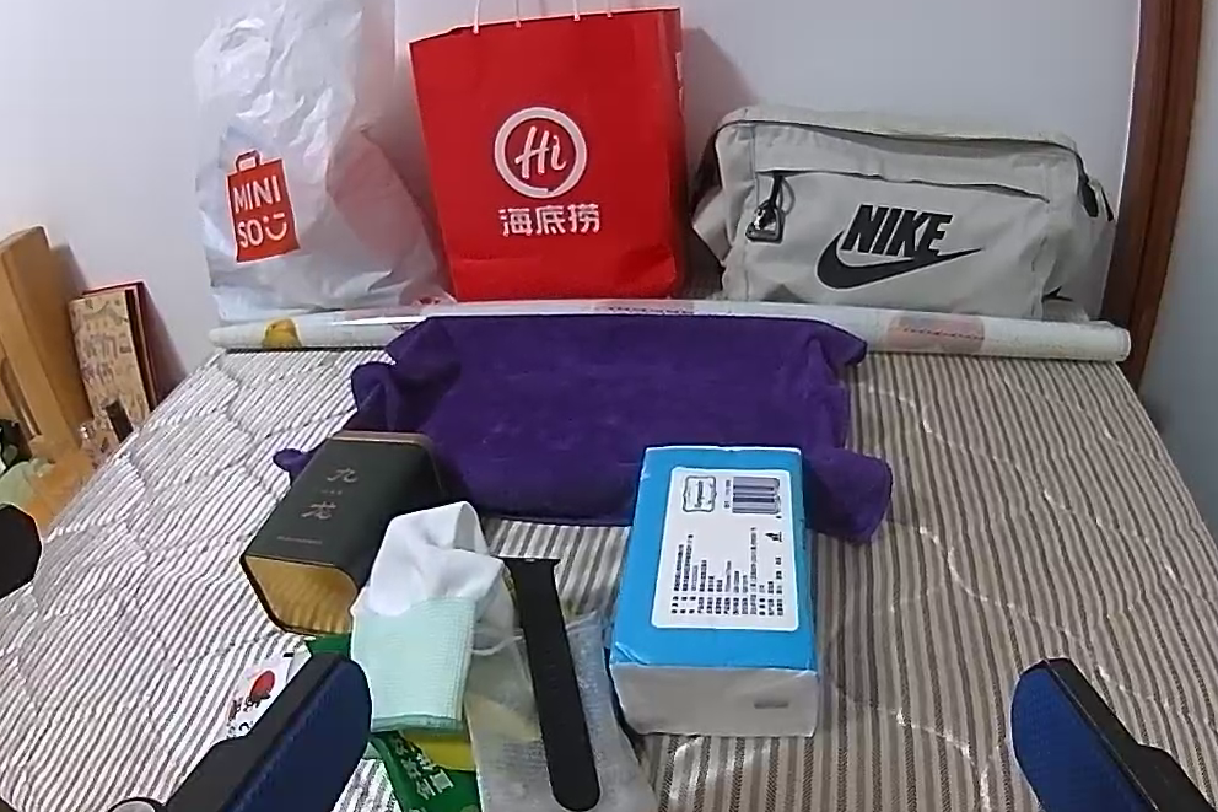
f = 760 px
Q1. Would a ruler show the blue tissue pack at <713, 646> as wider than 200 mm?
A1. No.

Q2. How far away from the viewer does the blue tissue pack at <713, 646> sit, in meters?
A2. 0.317 m.

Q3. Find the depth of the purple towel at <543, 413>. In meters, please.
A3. 0.569 m.

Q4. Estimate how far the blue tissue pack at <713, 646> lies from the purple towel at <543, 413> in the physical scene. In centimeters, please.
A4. 30.1 cm.

